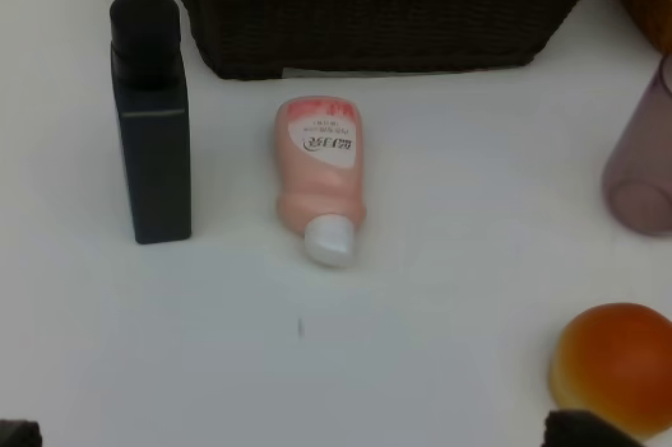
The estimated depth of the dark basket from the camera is 49 cm.
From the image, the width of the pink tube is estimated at 5 cm.
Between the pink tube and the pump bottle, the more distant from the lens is the pink tube.
